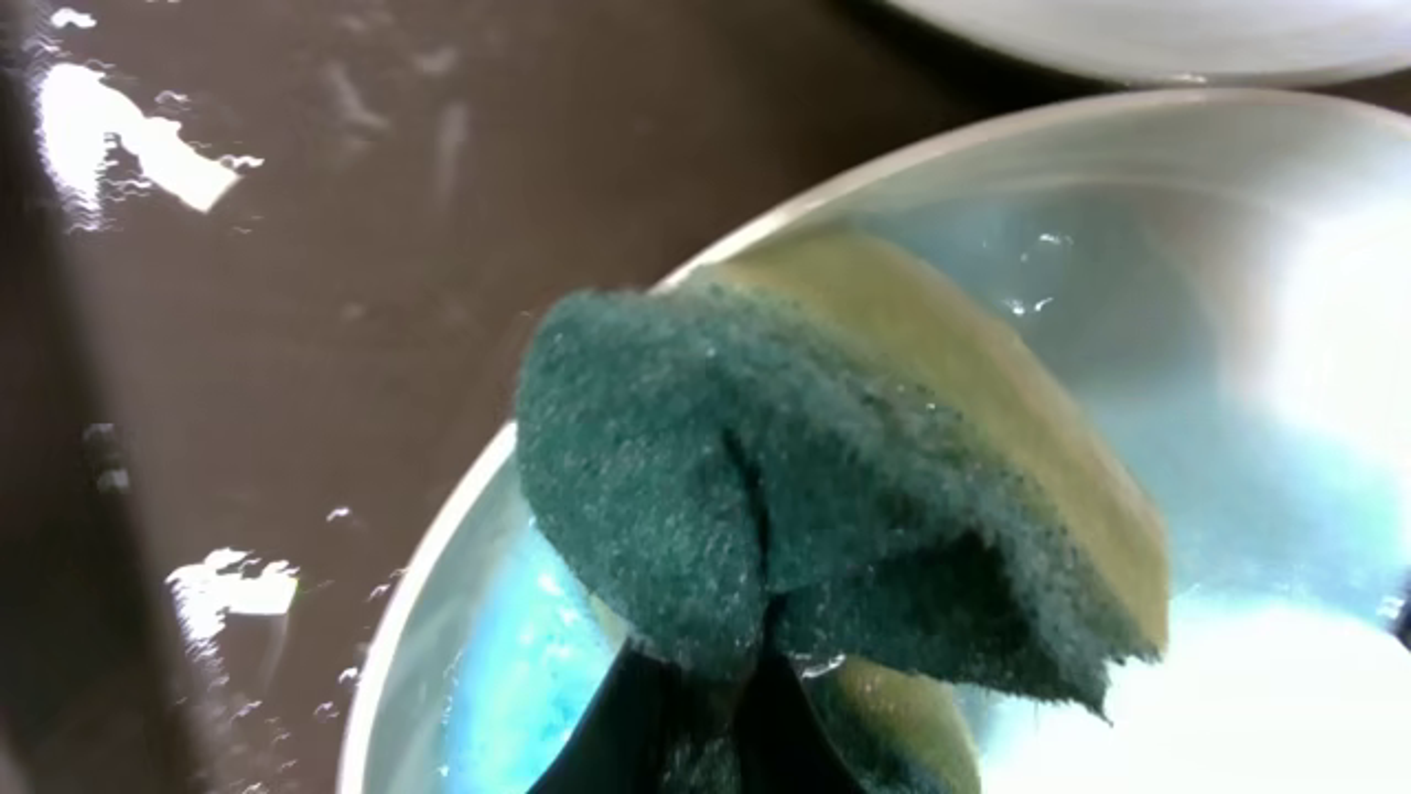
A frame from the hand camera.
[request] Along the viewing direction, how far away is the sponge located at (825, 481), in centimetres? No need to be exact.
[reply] 8 cm.
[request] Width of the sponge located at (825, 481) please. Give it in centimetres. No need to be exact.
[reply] 5 cm.
